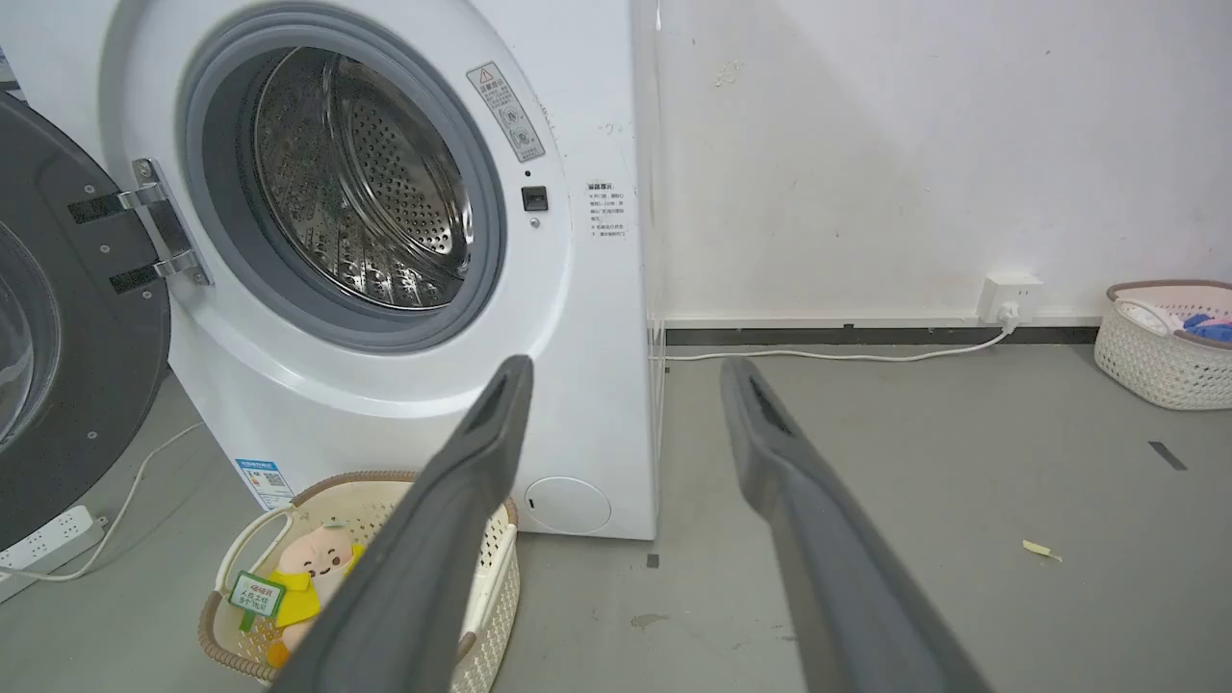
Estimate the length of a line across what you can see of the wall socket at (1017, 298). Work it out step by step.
Actual size ≈ 10.7 cm
Edge pixels: (980, 298), (1040, 298)
Size in pixels = 1040 − 980 = 60 px
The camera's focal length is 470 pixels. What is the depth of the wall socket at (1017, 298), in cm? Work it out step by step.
Depth = focal length × actual size ÷ size in pixels = 470 × 10.7 ÷ 60 = 83.8 cm
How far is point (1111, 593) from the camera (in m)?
0.52
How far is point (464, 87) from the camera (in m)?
0.39
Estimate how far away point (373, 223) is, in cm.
82.8
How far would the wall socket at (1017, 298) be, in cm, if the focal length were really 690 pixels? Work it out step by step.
Depth = focal length × actual size ÷ size in pixels = 690 × 10.7 ÷ 60 = 123.0 cm
